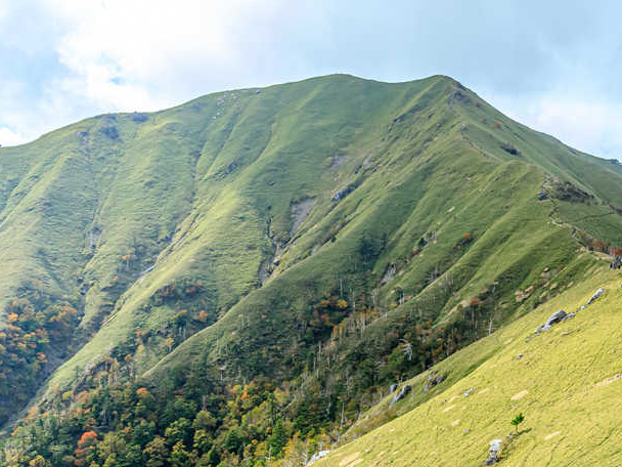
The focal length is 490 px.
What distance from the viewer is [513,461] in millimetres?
56462

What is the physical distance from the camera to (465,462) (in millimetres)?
63202

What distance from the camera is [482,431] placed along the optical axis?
70.7 meters

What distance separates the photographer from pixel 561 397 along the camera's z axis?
223ft

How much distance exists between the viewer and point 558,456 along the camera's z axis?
165 feet

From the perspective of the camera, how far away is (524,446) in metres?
58.5

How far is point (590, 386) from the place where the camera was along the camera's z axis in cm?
6656
